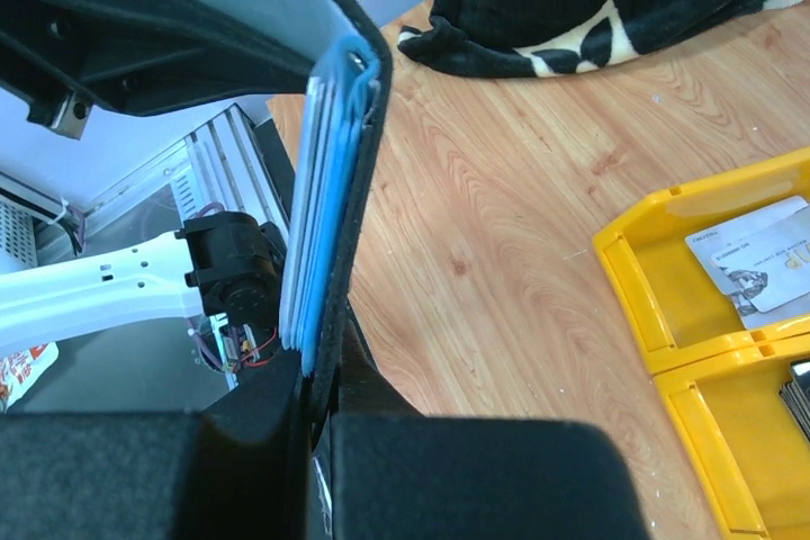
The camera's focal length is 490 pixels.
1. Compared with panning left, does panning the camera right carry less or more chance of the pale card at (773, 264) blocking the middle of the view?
more
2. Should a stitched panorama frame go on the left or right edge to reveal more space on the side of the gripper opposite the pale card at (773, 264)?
left
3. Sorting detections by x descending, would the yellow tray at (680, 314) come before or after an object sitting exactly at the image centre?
before
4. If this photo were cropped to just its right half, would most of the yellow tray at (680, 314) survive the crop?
yes
